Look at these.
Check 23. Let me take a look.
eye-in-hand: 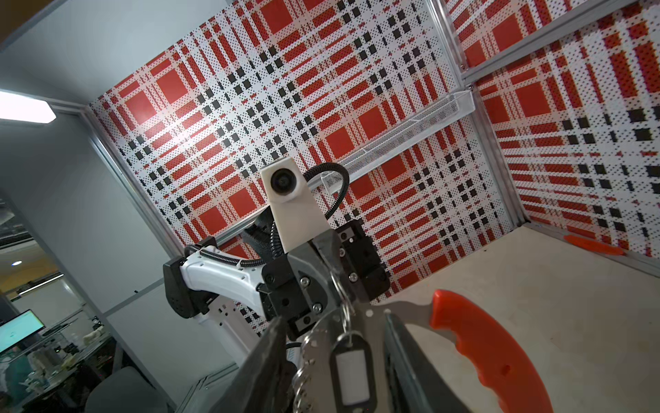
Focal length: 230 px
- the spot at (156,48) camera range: 26 in
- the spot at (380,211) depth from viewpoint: 30 in
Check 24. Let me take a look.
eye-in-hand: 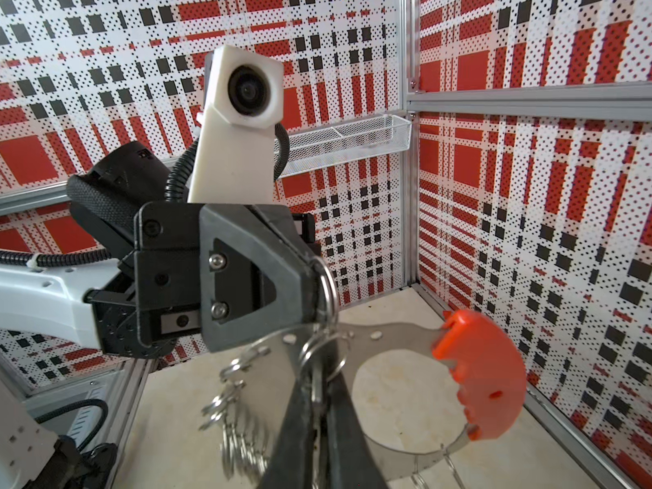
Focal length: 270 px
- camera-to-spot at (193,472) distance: 18 in
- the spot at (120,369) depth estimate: 27 in
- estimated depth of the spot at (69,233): 22 in
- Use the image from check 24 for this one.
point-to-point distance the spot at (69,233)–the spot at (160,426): 16 in
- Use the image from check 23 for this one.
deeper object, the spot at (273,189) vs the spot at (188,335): the spot at (188,335)
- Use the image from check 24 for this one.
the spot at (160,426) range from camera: 21 in
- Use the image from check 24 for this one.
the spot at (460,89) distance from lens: 20 in
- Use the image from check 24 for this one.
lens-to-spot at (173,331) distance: 6 in
